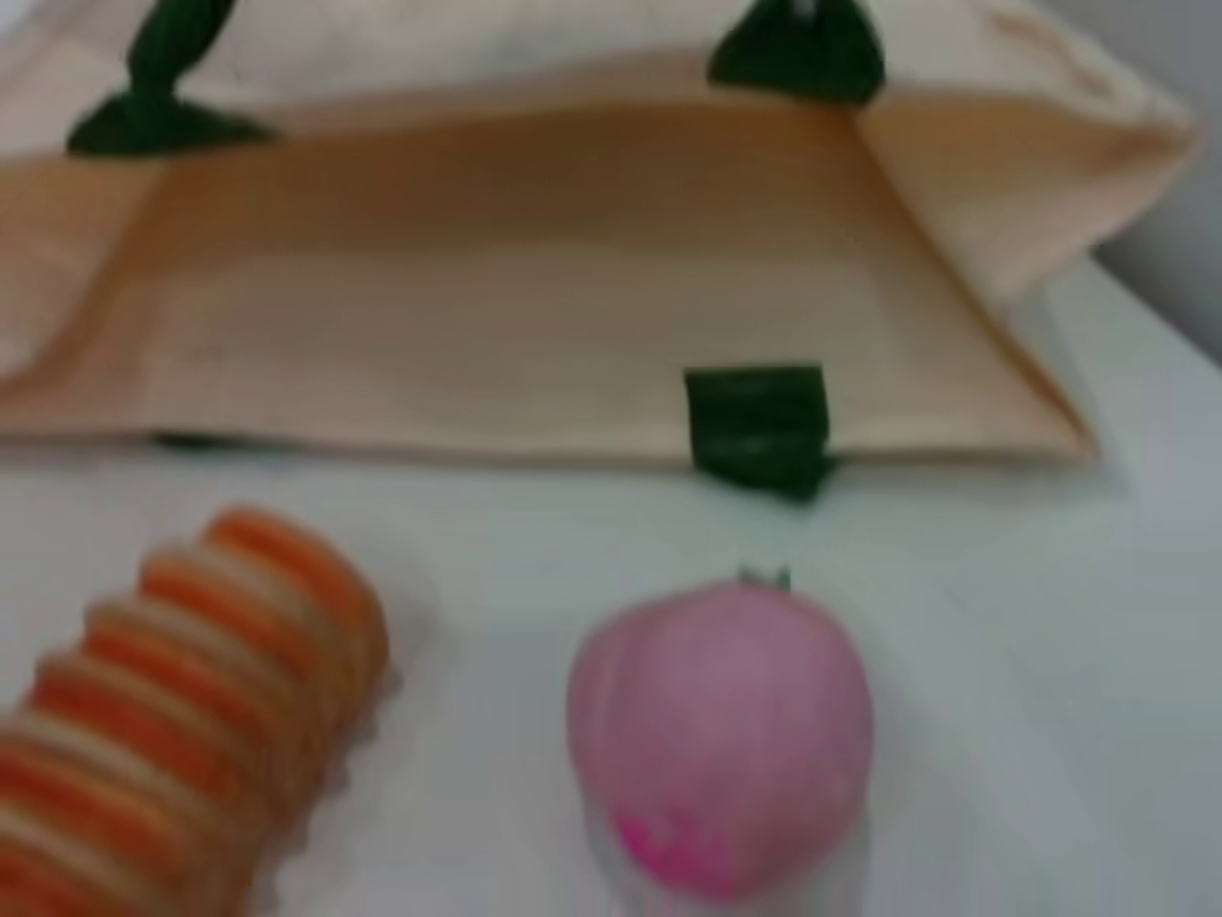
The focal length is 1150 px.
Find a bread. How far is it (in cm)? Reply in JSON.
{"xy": [172, 705], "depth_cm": 21.6}
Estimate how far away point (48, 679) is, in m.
0.22
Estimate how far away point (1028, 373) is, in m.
0.32
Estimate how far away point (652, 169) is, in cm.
38.1
